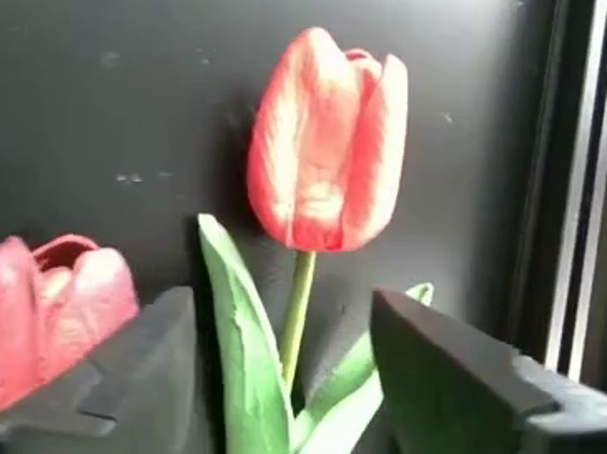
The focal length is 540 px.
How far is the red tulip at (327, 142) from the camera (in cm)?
11.3
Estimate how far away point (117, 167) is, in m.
0.12
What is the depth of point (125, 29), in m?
0.12
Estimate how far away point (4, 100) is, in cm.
10.7
